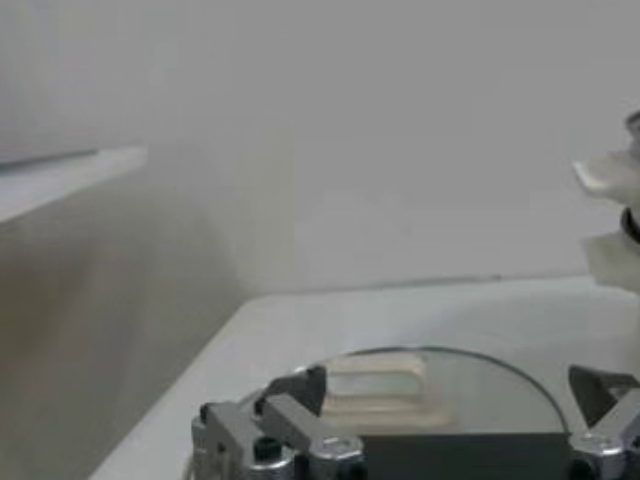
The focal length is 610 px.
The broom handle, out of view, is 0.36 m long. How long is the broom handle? The broom handle is 0.36 m long.
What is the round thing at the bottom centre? A clear glass disc, like a lid
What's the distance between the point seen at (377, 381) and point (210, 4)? 47.1 cm
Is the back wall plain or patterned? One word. Plain
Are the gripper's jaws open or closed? Wide open
